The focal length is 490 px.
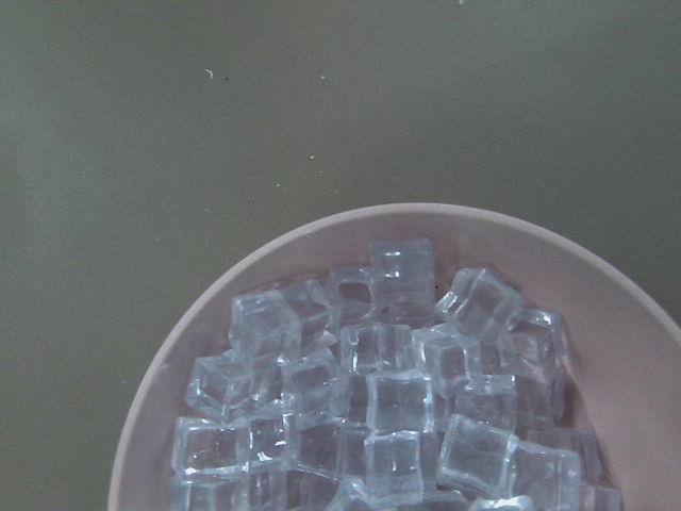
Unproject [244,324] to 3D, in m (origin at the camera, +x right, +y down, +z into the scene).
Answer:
(-0.036, 0.024, 0.184)

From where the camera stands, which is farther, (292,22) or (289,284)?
(292,22)

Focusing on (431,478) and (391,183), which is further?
(391,183)

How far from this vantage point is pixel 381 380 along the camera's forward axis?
19.4 cm

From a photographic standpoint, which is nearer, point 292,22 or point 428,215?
point 428,215

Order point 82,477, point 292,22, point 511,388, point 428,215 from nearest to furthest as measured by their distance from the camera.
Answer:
point 428,215 < point 511,388 < point 82,477 < point 292,22

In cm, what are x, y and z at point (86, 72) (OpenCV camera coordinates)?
(-16.0, -11.6, 31.0)

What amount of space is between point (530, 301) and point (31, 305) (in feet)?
0.877

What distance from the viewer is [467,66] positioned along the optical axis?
0.283 metres

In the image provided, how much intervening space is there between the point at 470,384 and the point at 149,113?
0.241 metres

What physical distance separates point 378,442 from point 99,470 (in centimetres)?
16.4

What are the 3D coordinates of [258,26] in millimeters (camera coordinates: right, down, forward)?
(-51, -142, 303)

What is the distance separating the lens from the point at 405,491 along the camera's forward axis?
183 mm

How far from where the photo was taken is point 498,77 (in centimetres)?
27.9

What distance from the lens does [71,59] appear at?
313 mm

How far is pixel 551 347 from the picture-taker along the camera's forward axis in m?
0.186

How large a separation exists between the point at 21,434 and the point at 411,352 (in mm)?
223

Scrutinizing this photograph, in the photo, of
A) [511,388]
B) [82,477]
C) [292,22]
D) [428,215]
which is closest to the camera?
[428,215]

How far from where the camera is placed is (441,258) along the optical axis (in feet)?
0.608

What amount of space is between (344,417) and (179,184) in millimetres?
170

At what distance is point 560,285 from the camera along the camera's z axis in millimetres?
174

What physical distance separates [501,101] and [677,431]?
184 mm

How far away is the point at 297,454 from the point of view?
0.193 metres
